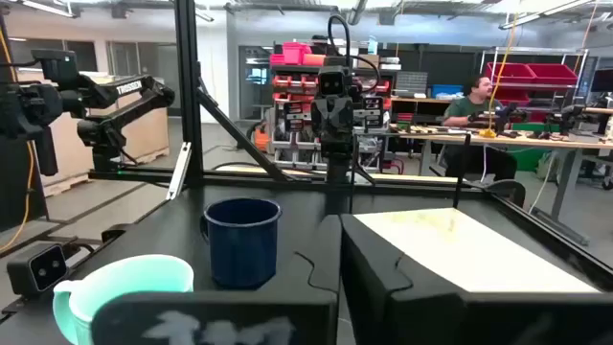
The arm sets a ruler down so it separates the handle located at (64, 287) from the turquoise mug located at (156, 272). Which side of the ruler is the turquoise mug located at (156, 272) on in the image, left or right?
Right

Project the centers of the turquoise mug located at (156, 272) and the handle located at (64, 287) onto the image's horizontal axis. Which end of the resulting interval, left or right, comes from the turquoise mug located at (156, 272)?
Right

If a marble started at the small dark box located at (36, 268) and rolled straight toward the right edge of the photo, would it cross the photo's centre line?
Yes

